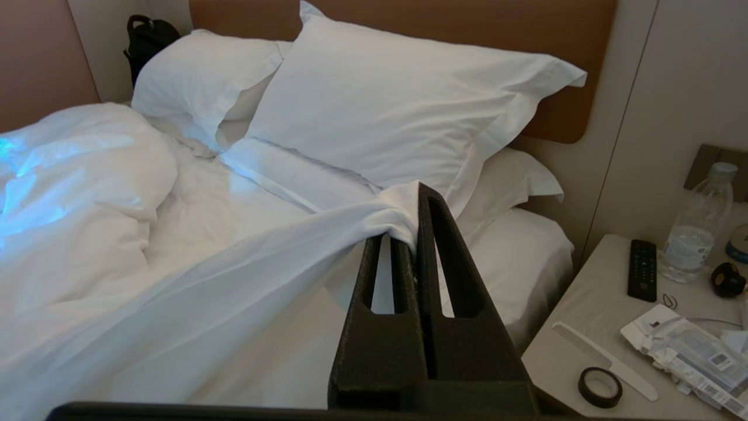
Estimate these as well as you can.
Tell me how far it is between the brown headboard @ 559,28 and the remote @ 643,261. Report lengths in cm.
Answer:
Approx. 50.6 centimeters
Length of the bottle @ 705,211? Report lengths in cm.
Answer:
Approx. 23.9 centimeters
